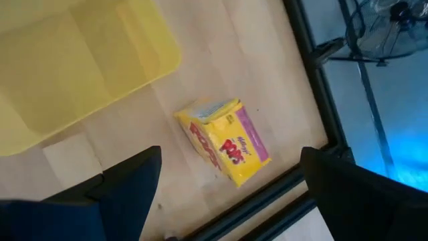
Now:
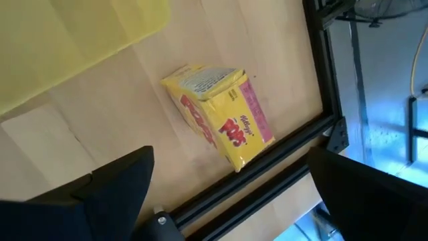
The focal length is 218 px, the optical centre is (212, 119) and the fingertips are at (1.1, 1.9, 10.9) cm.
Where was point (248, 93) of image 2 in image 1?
[243, 117]
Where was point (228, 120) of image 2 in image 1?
[227, 141]
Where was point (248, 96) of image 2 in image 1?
[243, 120]
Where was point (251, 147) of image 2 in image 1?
[250, 166]
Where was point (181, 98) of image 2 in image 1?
[190, 126]
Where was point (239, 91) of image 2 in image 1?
[235, 116]
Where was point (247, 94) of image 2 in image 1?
[243, 118]
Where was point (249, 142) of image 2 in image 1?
[246, 161]
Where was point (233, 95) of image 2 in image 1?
[230, 119]
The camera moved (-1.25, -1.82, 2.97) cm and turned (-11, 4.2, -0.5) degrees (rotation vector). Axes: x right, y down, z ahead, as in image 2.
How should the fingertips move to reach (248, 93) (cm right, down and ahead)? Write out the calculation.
Match in image 1: (243, 117)
Lens distortion: small
Corrected for the turn = (243, 117) rotated by (11, -4.2, 0.5) degrees = (227, 75)
Shift in x = 227 - 248 = -21 px
Pixels from centre = 227 - 212 = 15 px
Depth = (focal length * move right - pixels from centre * move ahead) / shift = (218 * (-1.25) - 15 * 2.97) / (-21) = (-272.5 - 44.55) / (-21) = -317.05 / (-21) = 15.1 cm
Right of the camera = (x - centre x) * depth / focal length = (248 - 212) * 15.1 / 218 = 2.5 cm
Down from the camera = (y - centre y) * depth / focal length = (93 - 119) * 15.1 / 218 = -1.8 cm
From the fingertips = (right, down, depth) - fingertips = (2.5, -1.8, 15.1) - (1.1, 1.9, 10.9) = (1.4, -3.7, 4.2) cm
Between the fingers? no
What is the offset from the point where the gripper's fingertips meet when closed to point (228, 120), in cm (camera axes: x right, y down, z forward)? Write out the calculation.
Match in image 1: (227, 141)
Lens distortion: small
Corrected for the turn = (227, 141) rotated by (11, -4.2, 0.5) degrees = (211, 99)
Shift in y = 99 - 120 = -21 px
Pixels from centre = 99 - 119 = -20 px
Depth = (focal length * move down - pixels from centre * move ahead) / shift = (218 * (-1.82) - (-20) * 2.97) / (-21) = (-396.76 - (-59.4)) / (-21) = -337.36 / (-21) = 16.1 cm
Right of the camera = (x - centre x) * depth / focal length = (228 - 212) * 16.1 / 218 = 1.2 cm
Down from the camera = (y - centre y) * depth / focal length = (120 - 119) * 16.1 / 218 = 0.1 cm
From the fingertips = (right, down, depth) - fingertips = (1.2, 0.1, 16.1) - (1.1, 1.9, 10.9) = (0.1, -1.8, 5.2) cm
Between the fingers? no
